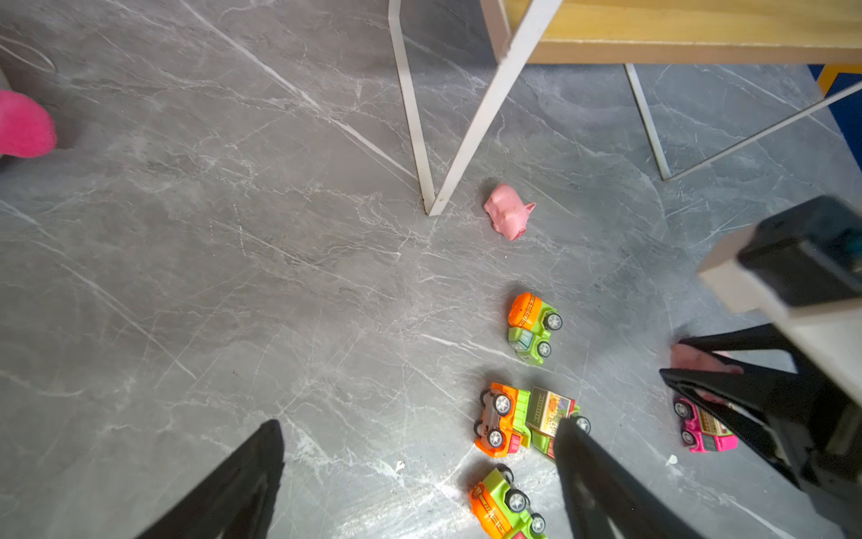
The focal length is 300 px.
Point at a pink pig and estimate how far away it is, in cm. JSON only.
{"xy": [507, 210], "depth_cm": 25.9}
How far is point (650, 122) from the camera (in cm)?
35.5
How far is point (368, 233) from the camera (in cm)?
25.9
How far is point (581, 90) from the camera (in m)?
0.345
